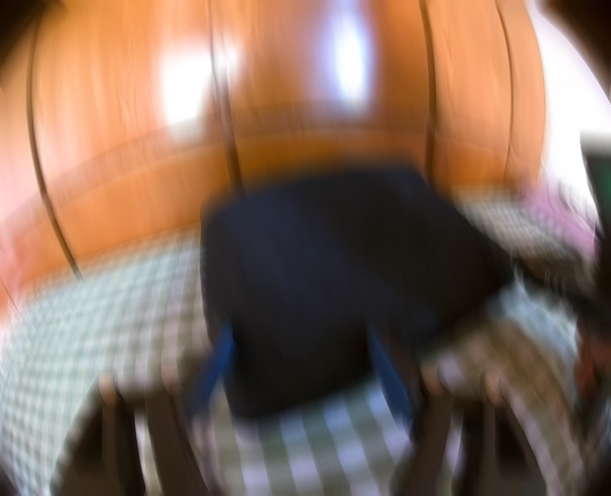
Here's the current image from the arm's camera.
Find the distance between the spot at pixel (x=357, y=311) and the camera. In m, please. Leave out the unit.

0.136

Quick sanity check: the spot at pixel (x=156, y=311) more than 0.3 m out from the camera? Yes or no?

no

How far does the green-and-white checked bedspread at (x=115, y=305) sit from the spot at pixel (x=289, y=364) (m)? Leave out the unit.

0.259

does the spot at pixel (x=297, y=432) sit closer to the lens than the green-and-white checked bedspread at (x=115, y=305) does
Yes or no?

yes

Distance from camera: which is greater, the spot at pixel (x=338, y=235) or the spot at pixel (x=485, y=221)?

spot at pixel (x=485, y=221)

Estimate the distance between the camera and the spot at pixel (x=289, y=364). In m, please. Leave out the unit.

0.118

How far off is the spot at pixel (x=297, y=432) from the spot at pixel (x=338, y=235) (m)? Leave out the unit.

0.147

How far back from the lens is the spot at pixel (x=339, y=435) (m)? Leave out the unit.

0.120

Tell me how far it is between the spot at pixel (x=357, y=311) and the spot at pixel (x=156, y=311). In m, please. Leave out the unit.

0.212

